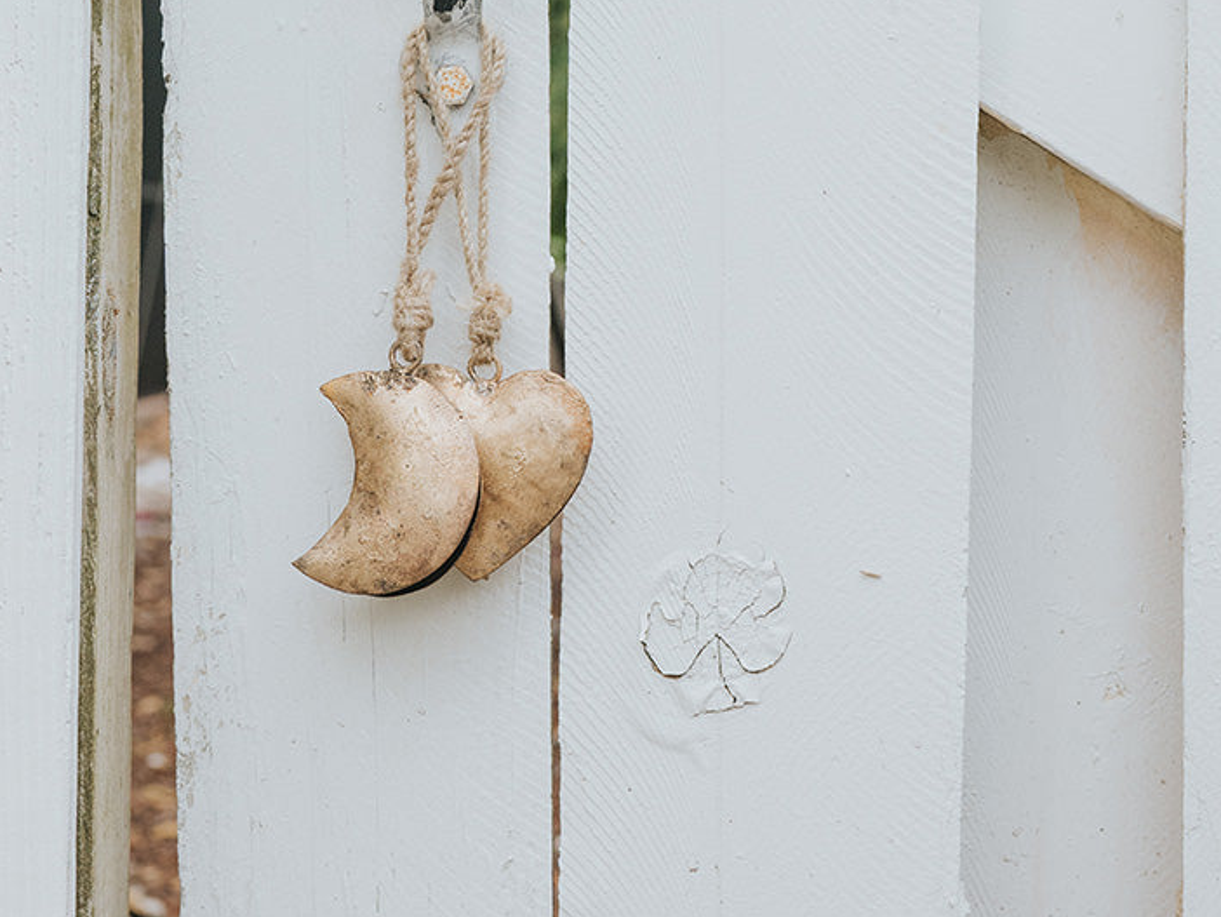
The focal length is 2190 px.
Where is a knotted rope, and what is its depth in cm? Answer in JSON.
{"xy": [437, 199], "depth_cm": 81.3}
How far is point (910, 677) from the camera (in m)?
0.82
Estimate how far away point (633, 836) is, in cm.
82.5
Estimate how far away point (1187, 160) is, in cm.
80.9
